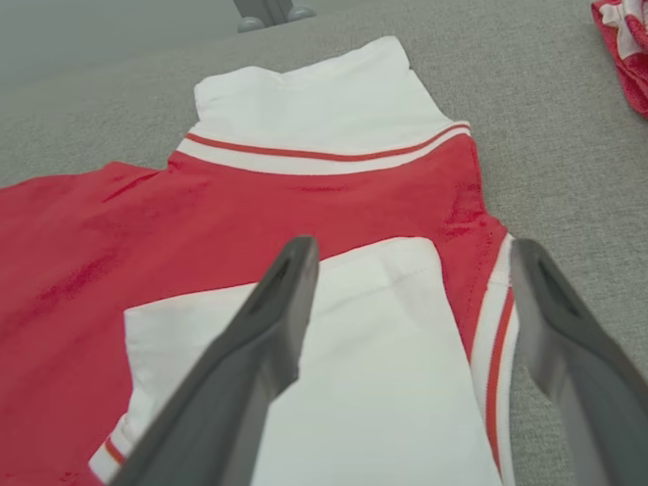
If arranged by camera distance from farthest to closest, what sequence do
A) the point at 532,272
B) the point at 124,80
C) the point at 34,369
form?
the point at 124,80, the point at 34,369, the point at 532,272

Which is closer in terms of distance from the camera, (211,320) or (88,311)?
(211,320)

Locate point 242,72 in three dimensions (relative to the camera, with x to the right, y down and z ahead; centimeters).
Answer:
(-4.9, -10.5, 29.9)

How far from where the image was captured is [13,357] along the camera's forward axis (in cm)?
25.2

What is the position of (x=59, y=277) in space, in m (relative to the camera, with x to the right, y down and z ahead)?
(-0.134, 0.017, 0.268)

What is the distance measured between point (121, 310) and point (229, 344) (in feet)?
0.583

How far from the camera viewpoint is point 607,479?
0.194 feet

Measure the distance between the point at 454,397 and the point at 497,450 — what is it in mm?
22

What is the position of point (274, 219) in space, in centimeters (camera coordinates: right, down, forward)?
(-2.3, -1.2, 24.2)

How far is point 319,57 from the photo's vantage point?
0.326 m

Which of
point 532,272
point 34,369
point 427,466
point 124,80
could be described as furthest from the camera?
point 124,80

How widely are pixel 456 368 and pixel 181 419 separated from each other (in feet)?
0.390

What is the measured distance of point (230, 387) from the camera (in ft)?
0.252

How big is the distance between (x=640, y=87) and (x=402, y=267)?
0.148 m

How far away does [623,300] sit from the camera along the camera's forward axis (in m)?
0.170

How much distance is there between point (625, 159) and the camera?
0.660 feet

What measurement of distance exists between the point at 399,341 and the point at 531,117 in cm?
13.6

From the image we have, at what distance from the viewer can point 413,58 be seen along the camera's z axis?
0.292 metres

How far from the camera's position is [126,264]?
258 mm

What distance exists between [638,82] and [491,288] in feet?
0.435

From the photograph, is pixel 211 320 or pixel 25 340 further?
pixel 25 340

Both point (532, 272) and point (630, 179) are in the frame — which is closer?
point (532, 272)

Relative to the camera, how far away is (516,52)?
0.266 meters
